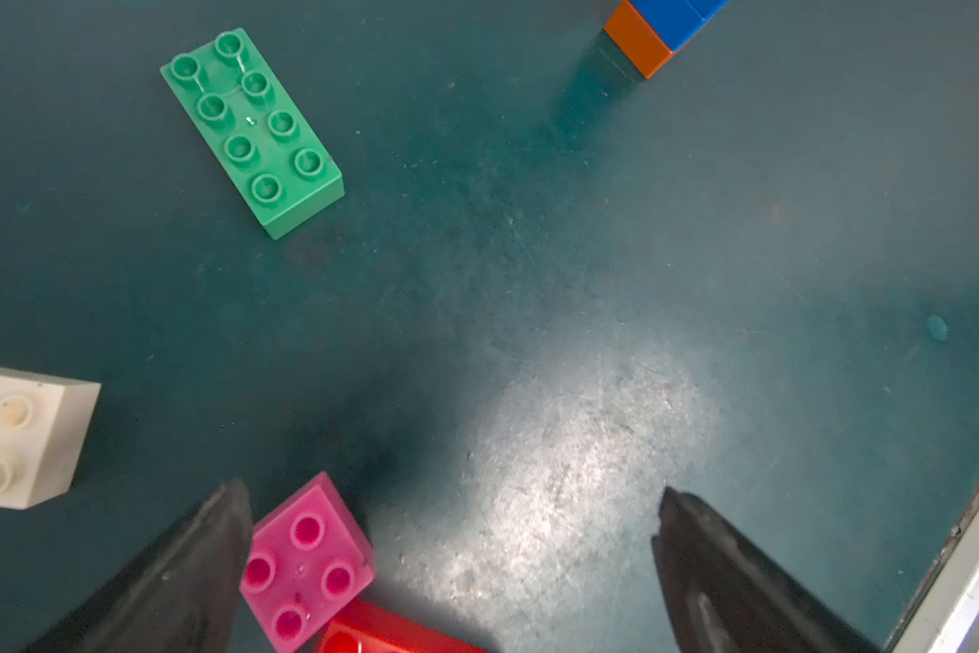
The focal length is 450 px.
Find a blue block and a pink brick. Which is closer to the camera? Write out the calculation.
Blue block: at (661, 2), depth: about 17.8 cm
Pink brick: at (308, 571), depth: about 12.8 cm
Comparison: 12.8 < 17.8
Closer: pink brick
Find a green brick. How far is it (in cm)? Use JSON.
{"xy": [251, 124], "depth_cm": 15.1}
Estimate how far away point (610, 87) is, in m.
0.20
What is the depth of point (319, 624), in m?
0.12
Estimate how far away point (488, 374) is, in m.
0.17
